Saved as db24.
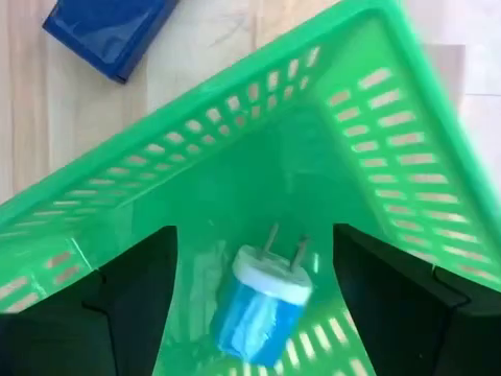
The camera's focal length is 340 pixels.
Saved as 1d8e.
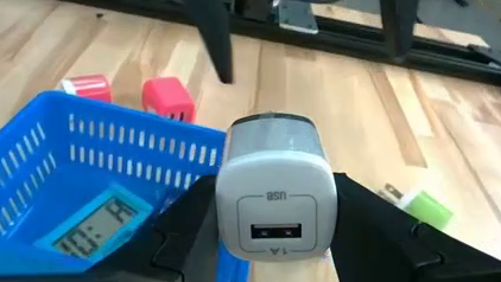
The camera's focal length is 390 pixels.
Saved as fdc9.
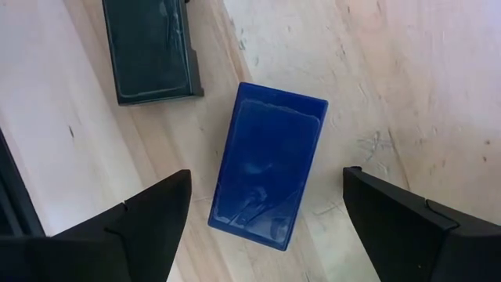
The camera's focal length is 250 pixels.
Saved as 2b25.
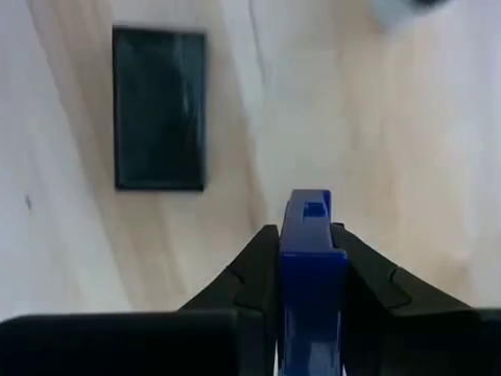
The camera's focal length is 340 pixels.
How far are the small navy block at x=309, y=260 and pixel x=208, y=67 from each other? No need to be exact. about 108 mm
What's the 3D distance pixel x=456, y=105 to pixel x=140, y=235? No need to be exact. about 162 mm
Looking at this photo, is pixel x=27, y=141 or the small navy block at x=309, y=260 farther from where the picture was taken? pixel x=27, y=141
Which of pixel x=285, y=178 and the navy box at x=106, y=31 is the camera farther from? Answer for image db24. pixel x=285, y=178
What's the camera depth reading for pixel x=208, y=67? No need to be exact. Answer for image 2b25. about 150 mm
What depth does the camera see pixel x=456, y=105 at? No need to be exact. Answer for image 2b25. about 153 mm
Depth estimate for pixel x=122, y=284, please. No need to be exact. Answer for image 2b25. about 169 mm
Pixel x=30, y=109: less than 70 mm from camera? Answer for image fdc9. no
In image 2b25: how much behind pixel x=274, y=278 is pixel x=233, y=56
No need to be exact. about 77 mm
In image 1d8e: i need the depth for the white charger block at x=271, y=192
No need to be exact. about 90 mm
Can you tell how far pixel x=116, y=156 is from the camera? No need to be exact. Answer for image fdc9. about 138 mm
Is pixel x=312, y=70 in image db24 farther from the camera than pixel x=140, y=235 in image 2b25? no
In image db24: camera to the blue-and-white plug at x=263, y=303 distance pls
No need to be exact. about 137 mm
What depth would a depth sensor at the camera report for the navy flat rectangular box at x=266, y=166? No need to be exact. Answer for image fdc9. about 98 mm
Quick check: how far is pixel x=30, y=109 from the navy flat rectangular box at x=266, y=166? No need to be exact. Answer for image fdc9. about 138 mm
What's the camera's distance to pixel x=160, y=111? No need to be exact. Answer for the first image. about 100 mm
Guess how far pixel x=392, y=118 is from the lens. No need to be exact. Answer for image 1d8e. about 415 mm
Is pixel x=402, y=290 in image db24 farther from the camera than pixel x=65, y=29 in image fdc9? no
